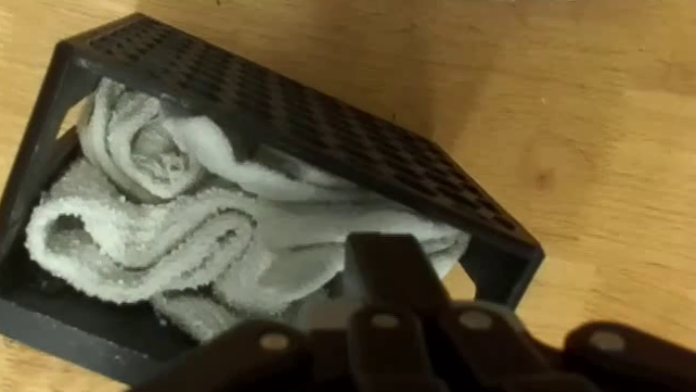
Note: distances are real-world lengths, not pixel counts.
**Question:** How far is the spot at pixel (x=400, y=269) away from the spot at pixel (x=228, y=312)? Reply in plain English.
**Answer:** The actual distance between the spot at pixel (x=400, y=269) and the spot at pixel (x=228, y=312) is close to 8.0 cm.

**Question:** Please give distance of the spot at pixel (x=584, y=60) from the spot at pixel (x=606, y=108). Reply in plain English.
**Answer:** The direct distance between the spot at pixel (x=584, y=60) and the spot at pixel (x=606, y=108) works out to 2.2 cm.

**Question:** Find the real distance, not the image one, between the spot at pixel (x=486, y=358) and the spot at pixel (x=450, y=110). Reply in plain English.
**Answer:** Taking depth into account, the spot at pixel (x=486, y=358) and the spot at pixel (x=450, y=110) are 22.2 cm apart.

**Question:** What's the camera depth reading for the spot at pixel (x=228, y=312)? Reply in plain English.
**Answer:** The distance between the lens and the spot at pixel (x=228, y=312) is 21.8 cm.

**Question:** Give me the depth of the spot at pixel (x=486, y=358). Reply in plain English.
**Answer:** The camera depth at the spot at pixel (x=486, y=358) is 12.1 cm.

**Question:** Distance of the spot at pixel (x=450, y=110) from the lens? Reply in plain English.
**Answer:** As far as I can tell, the spot at pixel (x=450, y=110) is 33.5 cm from the camera.

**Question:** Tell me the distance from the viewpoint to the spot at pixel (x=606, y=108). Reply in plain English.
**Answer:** Relative to the camera, the spot at pixel (x=606, y=108) sits at a depth of 34.2 cm.

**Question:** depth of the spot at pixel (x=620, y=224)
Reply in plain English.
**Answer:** The spot at pixel (x=620, y=224) has a depth from the camera of 35.7 cm.

